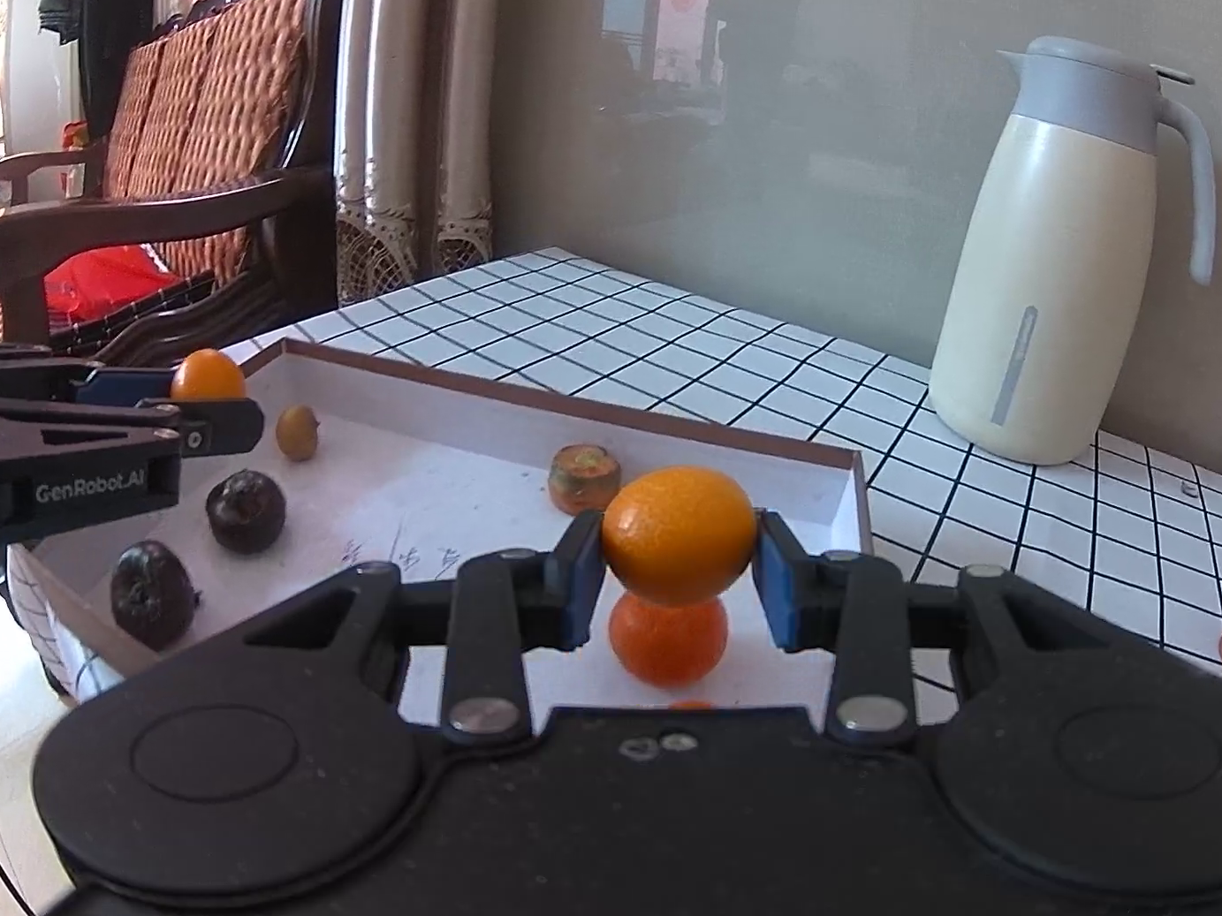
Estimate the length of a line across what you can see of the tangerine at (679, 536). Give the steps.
Physical size ≈ 3.0 cm
Edge pixels: (679, 466), (679, 605)
Size in pixels = 605 - 466 = 139 px
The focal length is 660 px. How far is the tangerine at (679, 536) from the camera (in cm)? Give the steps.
Depth = focal length · physical size / size in pixels = 660 · 3.0 / 139 = 14.2 cm
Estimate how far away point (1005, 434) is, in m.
0.394
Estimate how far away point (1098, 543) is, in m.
0.327
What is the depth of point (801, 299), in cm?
59.5
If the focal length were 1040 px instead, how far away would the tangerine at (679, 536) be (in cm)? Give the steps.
Depth = focal length · physical size / size in pixels = 1040 · 3.0 / 139 = 22.4 cm
